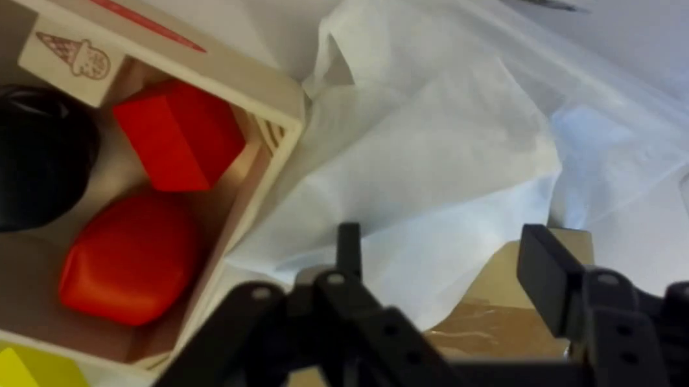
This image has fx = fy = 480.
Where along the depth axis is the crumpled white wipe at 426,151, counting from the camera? ~0.170 metres
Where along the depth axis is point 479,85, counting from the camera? ~0.178 metres
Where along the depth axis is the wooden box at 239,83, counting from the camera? ~0.166 metres
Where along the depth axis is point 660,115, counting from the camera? ~0.238 metres
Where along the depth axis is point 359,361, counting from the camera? ~0.097 metres
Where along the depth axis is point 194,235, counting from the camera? ~0.215 metres
